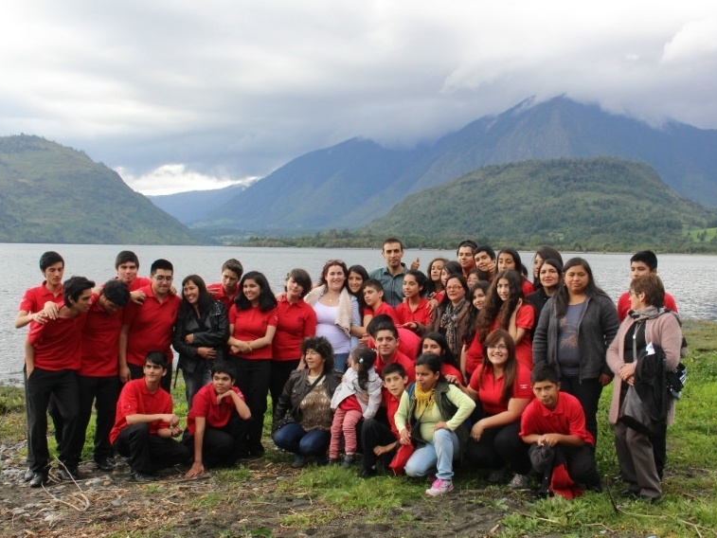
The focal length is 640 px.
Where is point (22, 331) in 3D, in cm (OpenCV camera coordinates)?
(-1429, 268, 2715)

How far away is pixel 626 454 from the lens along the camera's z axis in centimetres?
607

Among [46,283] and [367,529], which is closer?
[367,529]

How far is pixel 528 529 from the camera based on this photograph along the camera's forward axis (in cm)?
528

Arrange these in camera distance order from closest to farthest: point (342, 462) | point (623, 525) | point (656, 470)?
point (623, 525) < point (656, 470) < point (342, 462)

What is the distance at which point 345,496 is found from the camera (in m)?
6.20

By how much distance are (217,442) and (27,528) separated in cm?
216

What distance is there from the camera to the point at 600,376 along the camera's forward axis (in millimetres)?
6441

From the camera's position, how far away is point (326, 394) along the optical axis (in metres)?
7.57

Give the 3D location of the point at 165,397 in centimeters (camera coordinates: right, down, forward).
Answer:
(-229, 152, 756)

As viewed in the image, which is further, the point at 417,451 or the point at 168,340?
the point at 168,340

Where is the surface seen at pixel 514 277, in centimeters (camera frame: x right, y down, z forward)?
(171, 9, 693)

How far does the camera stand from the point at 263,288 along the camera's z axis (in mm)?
7994

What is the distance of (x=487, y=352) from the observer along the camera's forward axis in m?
6.73

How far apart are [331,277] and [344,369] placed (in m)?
1.23

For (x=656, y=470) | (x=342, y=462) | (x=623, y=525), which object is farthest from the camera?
(x=342, y=462)

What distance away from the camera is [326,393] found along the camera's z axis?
7.57 metres

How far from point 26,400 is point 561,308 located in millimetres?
6022

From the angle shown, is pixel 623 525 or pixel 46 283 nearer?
pixel 623 525

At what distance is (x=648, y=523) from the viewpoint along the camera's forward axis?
209 inches

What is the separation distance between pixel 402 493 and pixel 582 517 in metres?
1.72

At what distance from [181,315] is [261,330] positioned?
1.04 m

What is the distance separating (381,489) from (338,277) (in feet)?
9.82
